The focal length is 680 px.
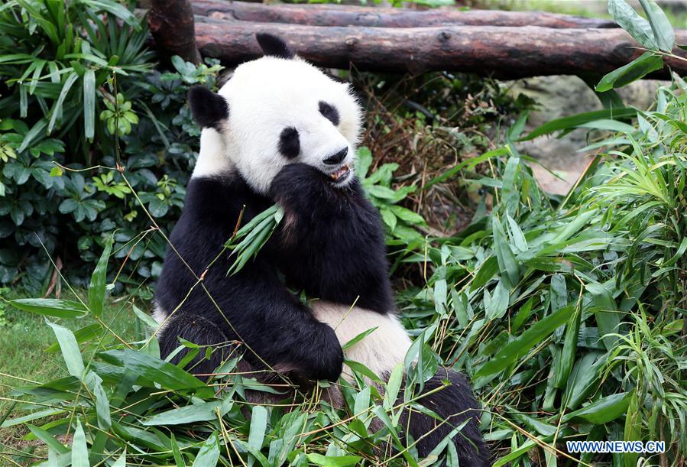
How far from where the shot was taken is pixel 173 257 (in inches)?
136

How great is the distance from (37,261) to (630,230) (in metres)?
3.88

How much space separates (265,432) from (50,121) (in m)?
2.72

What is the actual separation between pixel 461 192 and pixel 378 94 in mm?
1130

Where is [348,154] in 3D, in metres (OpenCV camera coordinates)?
(0.02, -0.38, 3.32)

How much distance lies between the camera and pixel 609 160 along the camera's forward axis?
451 cm

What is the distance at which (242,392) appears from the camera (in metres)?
3.19

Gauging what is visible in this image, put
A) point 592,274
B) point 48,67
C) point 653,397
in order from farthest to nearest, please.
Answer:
point 48,67 → point 592,274 → point 653,397

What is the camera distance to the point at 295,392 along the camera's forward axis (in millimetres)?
3293

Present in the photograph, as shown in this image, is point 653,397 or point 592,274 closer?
point 653,397

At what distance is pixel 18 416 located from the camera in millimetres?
3564

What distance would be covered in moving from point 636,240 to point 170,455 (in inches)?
91.4

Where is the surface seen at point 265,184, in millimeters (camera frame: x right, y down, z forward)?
(-392, -246, 3416)

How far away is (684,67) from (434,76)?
1.99 metres

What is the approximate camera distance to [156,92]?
5020 mm

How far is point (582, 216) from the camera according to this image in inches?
146

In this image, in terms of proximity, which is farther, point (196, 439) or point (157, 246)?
point (157, 246)

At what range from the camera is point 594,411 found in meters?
3.09

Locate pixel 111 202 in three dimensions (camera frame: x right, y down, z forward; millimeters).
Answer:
(-1681, -227, 4922)

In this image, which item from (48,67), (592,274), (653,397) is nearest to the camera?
(653,397)

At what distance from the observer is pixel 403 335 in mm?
3668

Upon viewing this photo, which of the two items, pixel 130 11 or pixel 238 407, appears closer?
pixel 238 407

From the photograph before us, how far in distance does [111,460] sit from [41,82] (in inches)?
113
